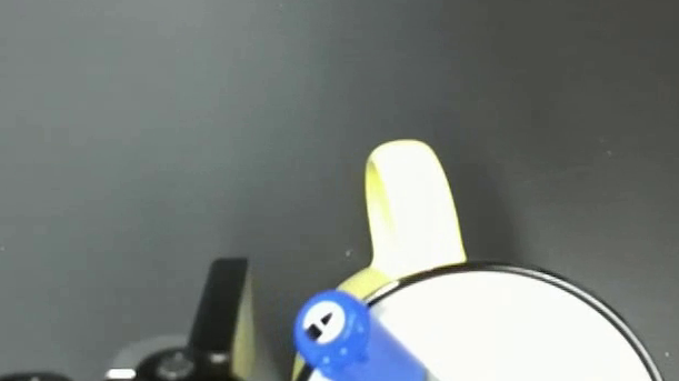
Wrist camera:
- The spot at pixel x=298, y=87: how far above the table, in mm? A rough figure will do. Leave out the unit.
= 0
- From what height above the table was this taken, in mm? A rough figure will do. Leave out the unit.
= 280
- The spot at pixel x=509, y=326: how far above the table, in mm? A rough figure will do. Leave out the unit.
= 85
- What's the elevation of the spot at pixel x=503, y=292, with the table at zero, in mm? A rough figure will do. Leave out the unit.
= 84
